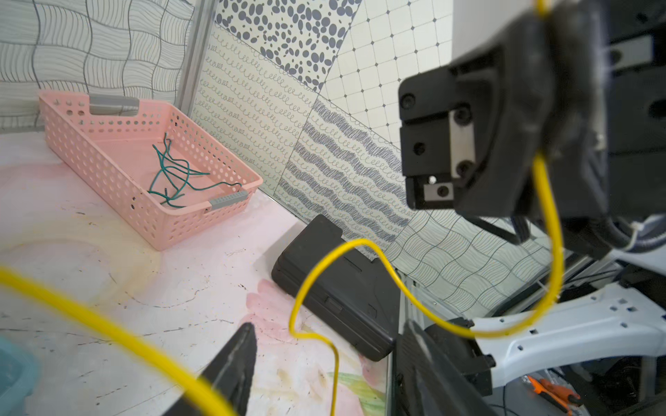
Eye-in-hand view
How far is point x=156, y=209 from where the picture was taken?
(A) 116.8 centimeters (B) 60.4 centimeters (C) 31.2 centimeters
C

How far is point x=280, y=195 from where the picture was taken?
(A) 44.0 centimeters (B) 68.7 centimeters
B

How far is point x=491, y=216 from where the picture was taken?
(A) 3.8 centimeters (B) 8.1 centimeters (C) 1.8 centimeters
B

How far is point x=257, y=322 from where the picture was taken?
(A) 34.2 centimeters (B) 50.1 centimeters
A

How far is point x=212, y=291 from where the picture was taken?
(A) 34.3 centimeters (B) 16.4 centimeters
A

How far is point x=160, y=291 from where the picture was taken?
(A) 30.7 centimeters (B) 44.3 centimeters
A

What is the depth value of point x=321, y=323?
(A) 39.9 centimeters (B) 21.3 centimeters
A

